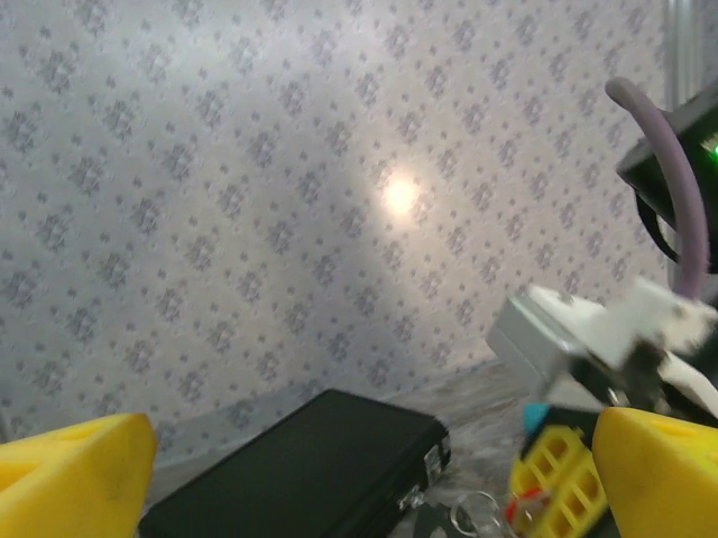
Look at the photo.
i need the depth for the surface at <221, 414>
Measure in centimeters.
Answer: It's 68.0 centimeters away.
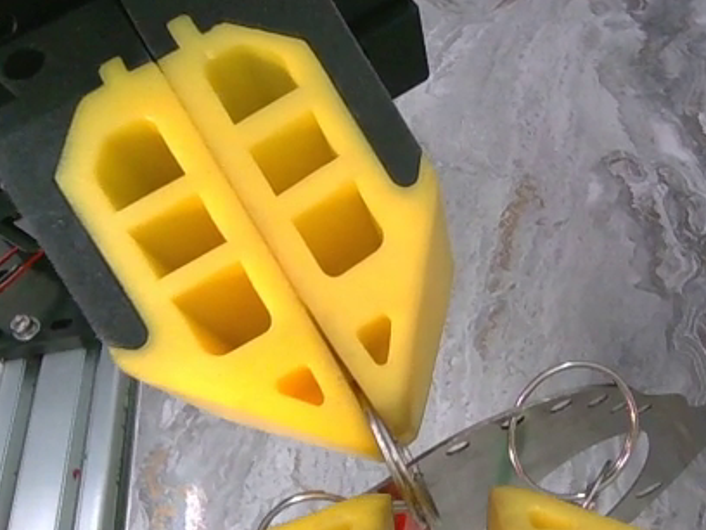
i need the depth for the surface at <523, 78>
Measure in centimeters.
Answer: It's 44.2 centimeters away.
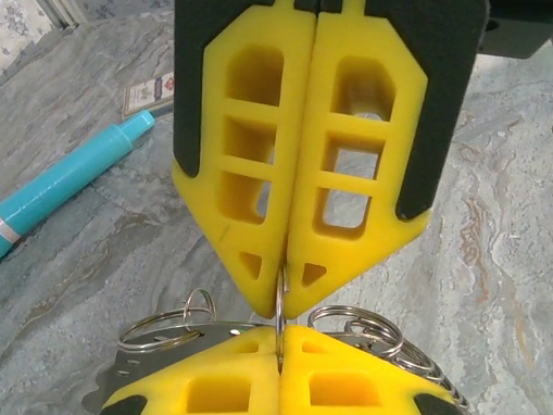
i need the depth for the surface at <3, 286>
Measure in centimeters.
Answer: It's 36.4 centimeters away.
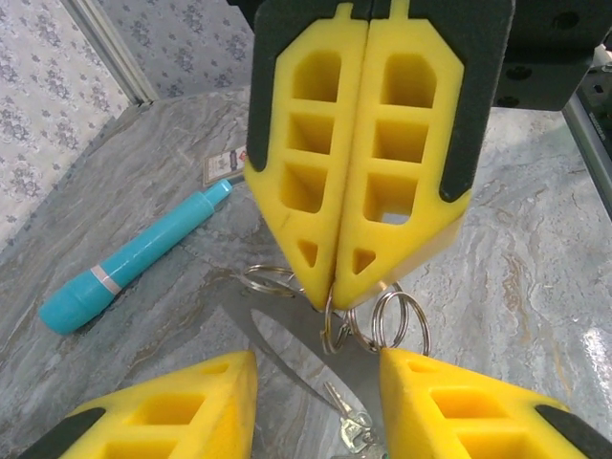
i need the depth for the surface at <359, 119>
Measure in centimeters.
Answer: It's 7.7 centimeters away.
